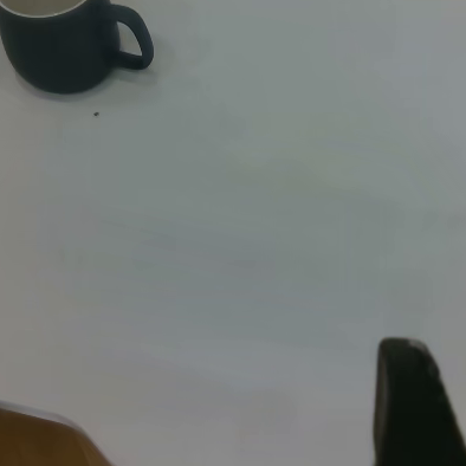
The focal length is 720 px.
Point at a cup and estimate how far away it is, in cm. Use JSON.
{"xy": [57, 21], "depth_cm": 53.2}
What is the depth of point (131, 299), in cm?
49.9
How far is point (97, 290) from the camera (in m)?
0.50
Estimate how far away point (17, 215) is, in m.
0.54
